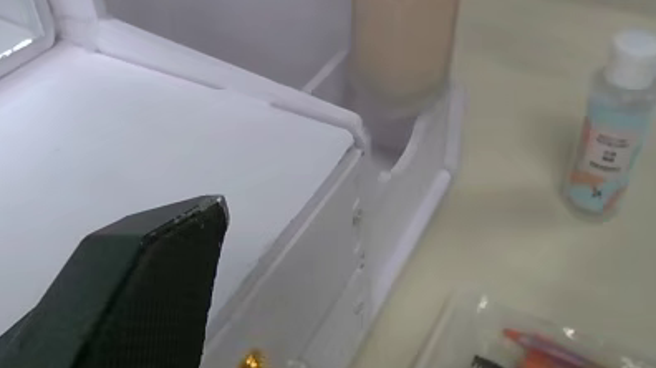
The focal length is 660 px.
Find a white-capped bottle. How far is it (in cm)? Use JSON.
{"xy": [625, 90], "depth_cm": 30.3}
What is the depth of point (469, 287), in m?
0.324
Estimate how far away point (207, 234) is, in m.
0.091
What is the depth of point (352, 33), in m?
0.297
